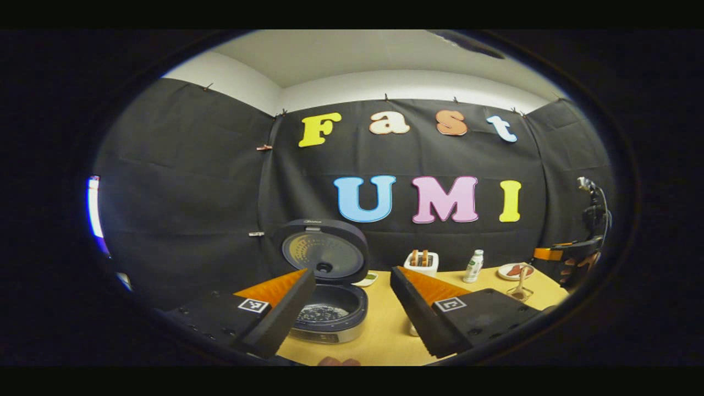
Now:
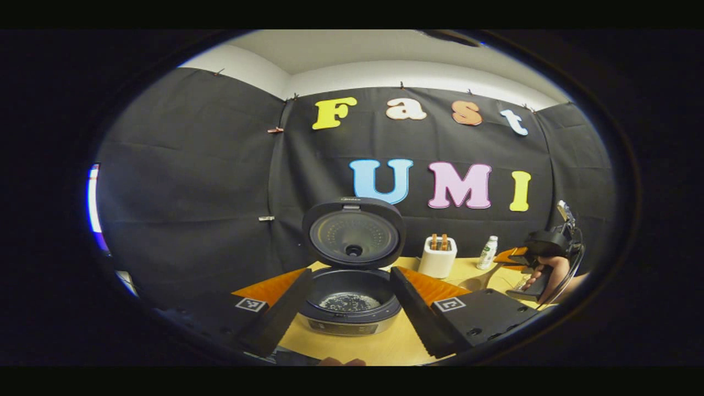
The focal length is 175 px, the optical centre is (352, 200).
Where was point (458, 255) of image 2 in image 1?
[442, 269]
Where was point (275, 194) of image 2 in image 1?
[264, 211]
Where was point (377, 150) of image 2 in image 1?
[360, 167]
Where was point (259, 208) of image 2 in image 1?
[249, 224]
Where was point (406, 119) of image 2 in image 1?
[389, 133]
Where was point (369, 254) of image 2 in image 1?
[338, 271]
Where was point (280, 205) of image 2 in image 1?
[268, 221]
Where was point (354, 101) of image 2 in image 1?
[338, 117]
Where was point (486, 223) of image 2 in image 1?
[474, 236]
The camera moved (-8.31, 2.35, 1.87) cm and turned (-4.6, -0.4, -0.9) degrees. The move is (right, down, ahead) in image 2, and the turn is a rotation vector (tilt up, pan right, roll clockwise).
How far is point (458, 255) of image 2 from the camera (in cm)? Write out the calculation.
Same point in image 1: (442, 269)
Lens distortion: too large to triangulate
Depth by eye ≈ 79.8 cm
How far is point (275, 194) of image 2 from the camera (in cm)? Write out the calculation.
Same point in image 1: (264, 211)
Lens distortion: too large to triangulate
Depth by eye ≈ 105.2 cm
